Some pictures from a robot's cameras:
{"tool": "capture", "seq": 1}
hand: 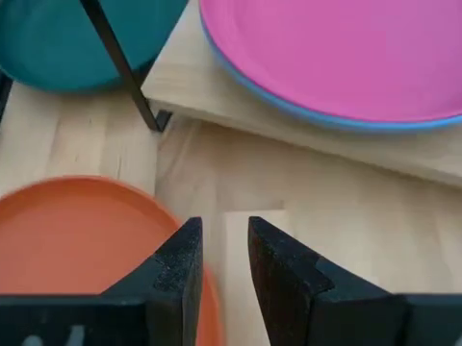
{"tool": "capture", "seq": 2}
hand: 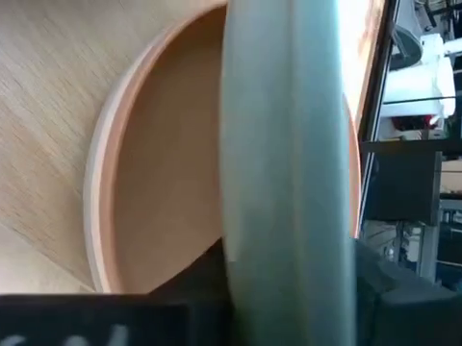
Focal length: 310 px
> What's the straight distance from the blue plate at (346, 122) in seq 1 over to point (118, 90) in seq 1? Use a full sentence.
Point (118, 90) in seq 1 lies at a distance from the blue plate at (346, 122) in seq 1 of about 19.5 centimeters.
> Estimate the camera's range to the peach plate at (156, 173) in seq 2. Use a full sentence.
The depth of the peach plate at (156, 173) in seq 2 is 14.5 centimeters.
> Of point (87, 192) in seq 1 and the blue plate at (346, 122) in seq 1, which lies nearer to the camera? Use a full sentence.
From the camera's viewpoint, the closer of point (87, 192) in seq 1 and the blue plate at (346, 122) in seq 1 is the blue plate at (346, 122) in seq 1.
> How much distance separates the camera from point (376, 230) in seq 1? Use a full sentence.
From where the picture was taken, point (376, 230) in seq 1 is about 20.7 centimeters away.
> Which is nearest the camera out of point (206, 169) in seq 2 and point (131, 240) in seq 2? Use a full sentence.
Between point (206, 169) in seq 2 and point (131, 240) in seq 2, the one more in the foreground is point (131, 240) in seq 2.
